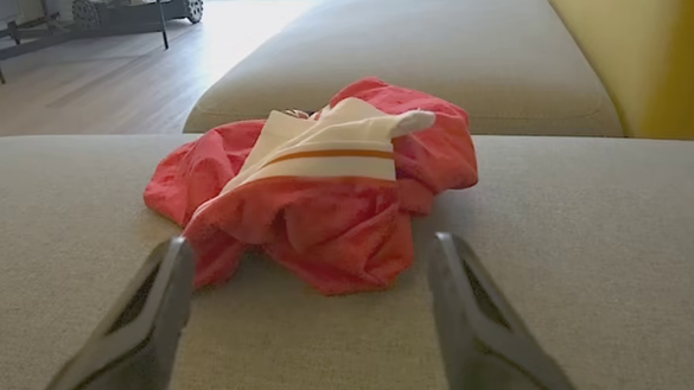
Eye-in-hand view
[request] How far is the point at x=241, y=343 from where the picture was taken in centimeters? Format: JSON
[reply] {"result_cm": 29.8}
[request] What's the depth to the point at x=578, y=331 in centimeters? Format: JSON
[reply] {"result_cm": 29.4}
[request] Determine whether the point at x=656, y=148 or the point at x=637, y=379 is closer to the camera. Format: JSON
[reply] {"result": "point at x=637, y=379"}
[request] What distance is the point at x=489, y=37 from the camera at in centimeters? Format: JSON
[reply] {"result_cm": 91.7}
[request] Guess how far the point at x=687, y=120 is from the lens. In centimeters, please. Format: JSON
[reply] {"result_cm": 64.8}
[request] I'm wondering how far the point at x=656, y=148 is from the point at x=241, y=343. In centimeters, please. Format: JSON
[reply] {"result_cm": 37.5}
